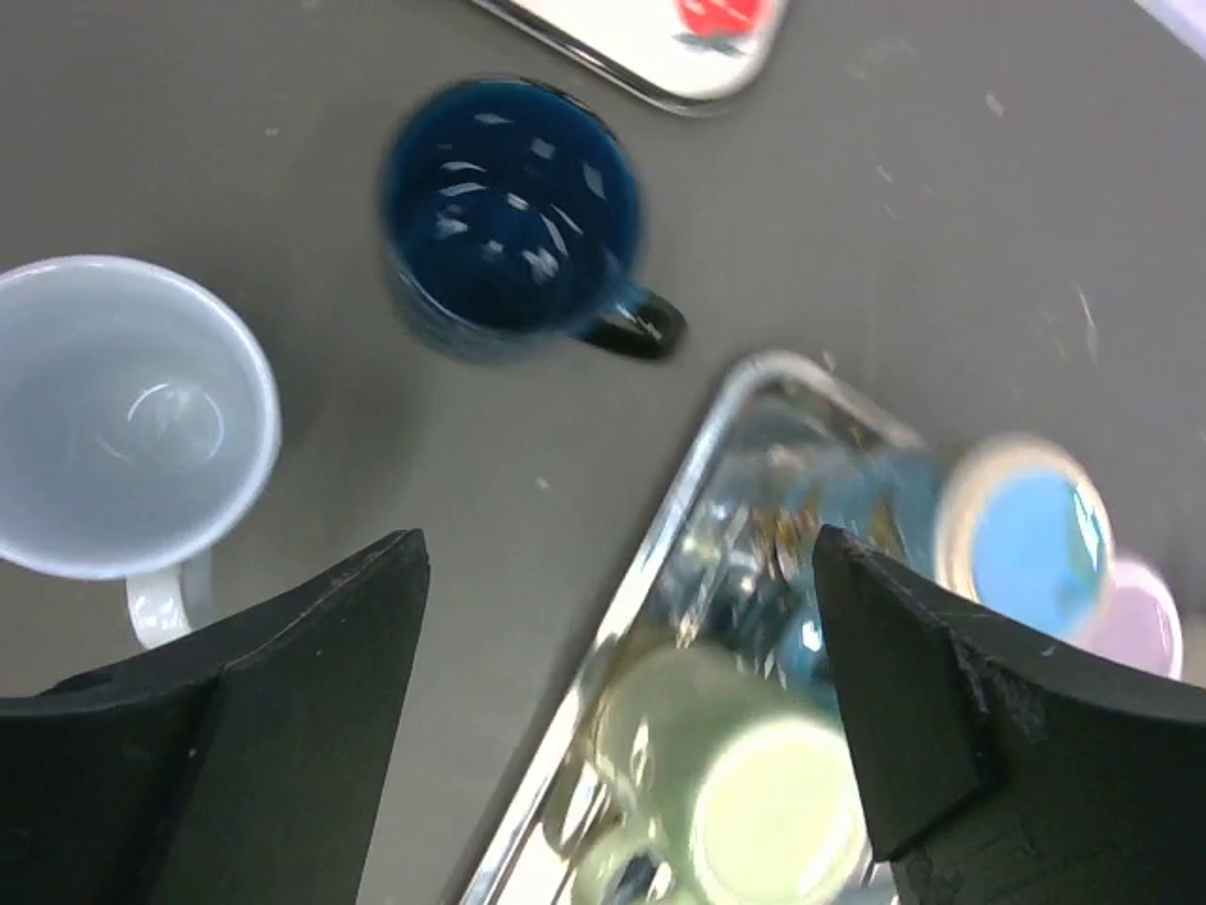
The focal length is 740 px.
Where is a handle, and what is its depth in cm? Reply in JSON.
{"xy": [643, 329], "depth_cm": 33.6}
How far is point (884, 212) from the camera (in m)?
0.39
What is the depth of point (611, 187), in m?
0.26
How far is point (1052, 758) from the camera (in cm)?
6.6
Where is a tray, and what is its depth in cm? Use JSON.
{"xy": [781, 406], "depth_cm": 36.7}
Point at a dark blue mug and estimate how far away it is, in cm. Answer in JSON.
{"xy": [509, 183], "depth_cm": 29.7}
